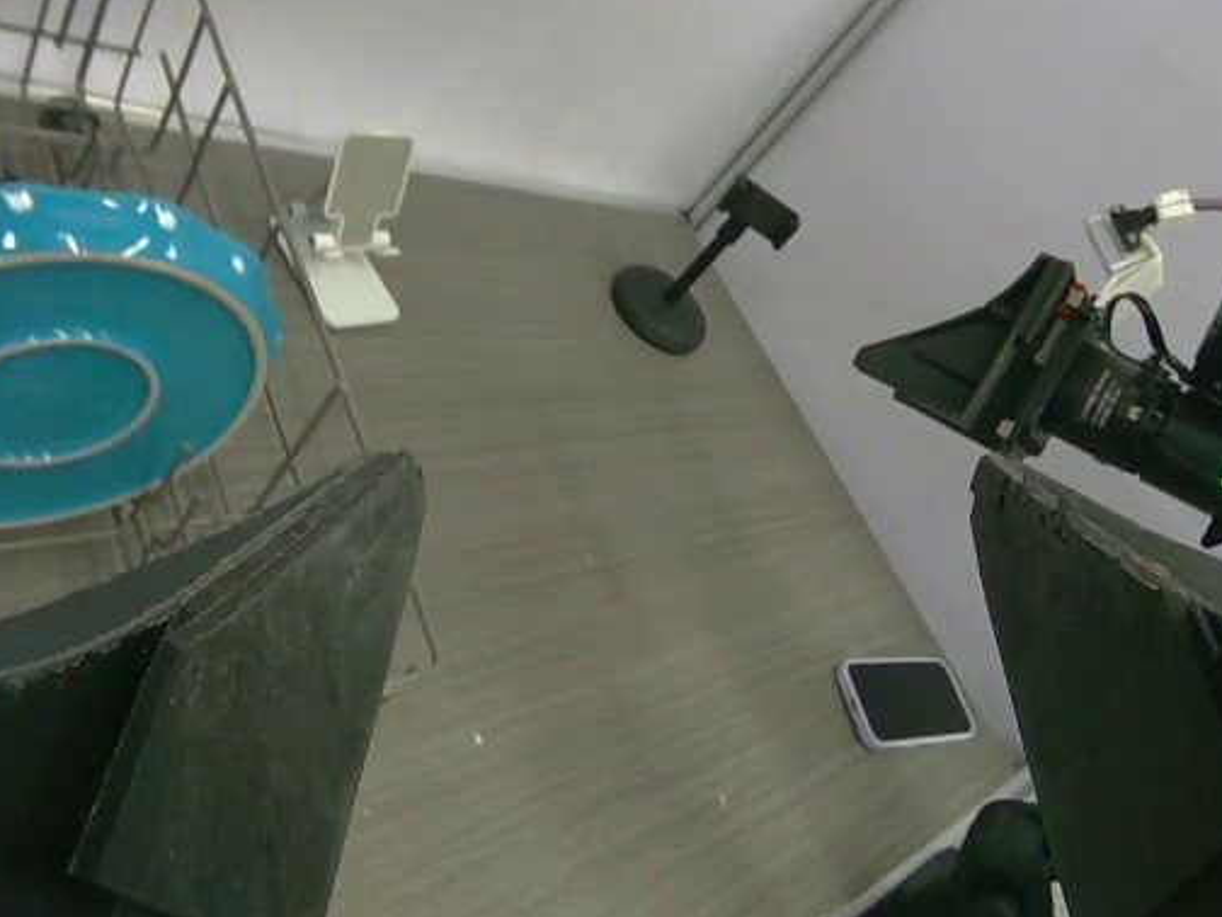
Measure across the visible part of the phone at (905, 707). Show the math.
Actual span ~ 7.7 cm
Opposite edges: (901, 658), (909, 745)
Span in the image = sqrt((909 - 901)**2 + (745 - 658)**2) = 87 px
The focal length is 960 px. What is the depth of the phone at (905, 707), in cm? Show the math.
Distance from the camera = focal length * actual span / span in the image = 960 * 7.7 / 87 = 85.0 cm
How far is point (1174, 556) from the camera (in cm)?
9.7
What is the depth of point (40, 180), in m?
0.625
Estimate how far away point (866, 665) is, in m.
0.834
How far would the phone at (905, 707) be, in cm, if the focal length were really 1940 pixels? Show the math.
Distance from the camera = focal length * actual span / span in the image = 1940 * 7.7 / 87 = 171.7 cm
